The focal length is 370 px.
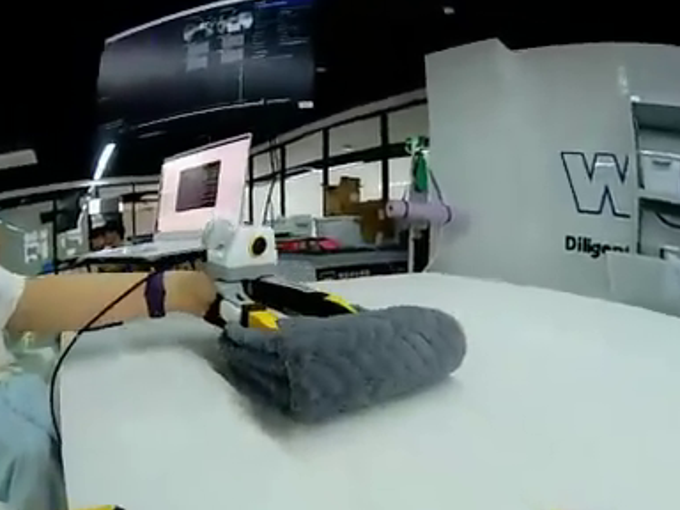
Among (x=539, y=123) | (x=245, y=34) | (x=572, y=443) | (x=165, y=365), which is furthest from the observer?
(x=539, y=123)

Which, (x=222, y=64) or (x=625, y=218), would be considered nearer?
(x=222, y=64)

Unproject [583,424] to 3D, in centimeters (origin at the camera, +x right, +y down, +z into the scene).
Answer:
(20.4, 12.7, 23.7)

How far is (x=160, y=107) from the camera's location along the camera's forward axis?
78.3cm

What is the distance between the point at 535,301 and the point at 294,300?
2.056 ft

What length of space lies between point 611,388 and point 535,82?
2.803 m

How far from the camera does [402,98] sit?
149.19 inches

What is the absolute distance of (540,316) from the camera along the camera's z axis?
644mm

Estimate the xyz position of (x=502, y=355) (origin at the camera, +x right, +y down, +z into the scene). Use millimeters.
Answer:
(201, 116, 417)

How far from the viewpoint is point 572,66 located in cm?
213.9

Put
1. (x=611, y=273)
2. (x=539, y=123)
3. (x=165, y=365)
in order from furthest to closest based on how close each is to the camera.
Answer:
(x=539, y=123) → (x=611, y=273) → (x=165, y=365)

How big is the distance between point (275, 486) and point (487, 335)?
0.409 metres

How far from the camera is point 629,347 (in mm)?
436

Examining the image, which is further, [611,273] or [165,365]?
[611,273]

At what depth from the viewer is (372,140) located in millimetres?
4208

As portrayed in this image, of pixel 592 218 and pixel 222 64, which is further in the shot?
pixel 592 218

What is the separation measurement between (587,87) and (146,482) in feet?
9.947

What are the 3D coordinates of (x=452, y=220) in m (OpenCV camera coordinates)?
(0.875, -0.294, 2.852)

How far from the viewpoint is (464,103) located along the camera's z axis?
108.55 inches

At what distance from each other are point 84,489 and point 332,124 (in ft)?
16.143

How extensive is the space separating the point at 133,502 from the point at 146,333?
40.7cm

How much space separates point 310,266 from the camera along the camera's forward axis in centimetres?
239.4

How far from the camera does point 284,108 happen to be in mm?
770
